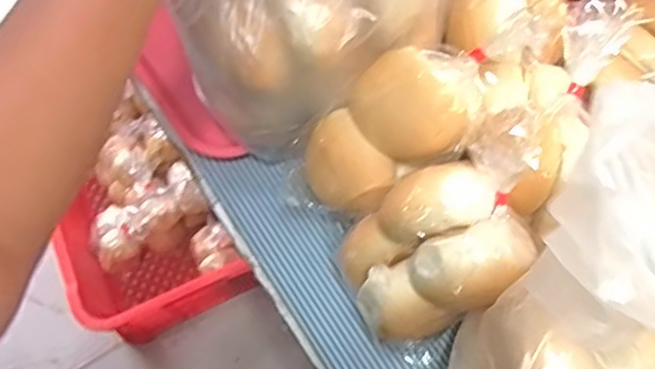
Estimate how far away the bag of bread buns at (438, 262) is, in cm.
46.5
